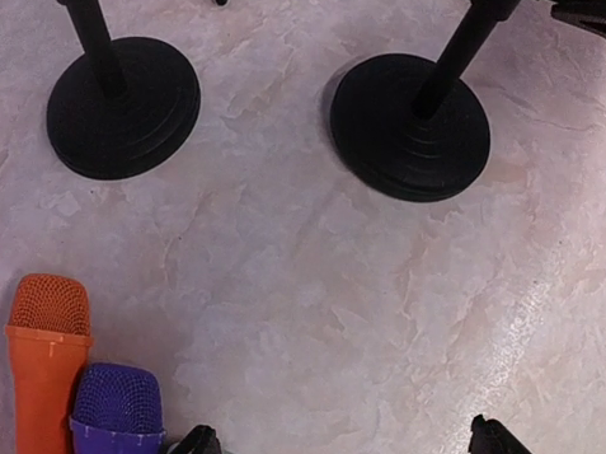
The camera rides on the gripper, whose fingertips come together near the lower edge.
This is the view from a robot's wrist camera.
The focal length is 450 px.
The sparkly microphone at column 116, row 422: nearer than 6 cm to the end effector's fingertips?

No

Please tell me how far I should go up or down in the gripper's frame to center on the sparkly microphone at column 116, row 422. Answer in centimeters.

down: 6.9

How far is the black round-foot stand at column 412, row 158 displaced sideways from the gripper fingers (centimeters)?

right: 4.4

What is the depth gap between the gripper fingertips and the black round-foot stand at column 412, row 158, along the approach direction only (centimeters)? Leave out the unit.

20.5

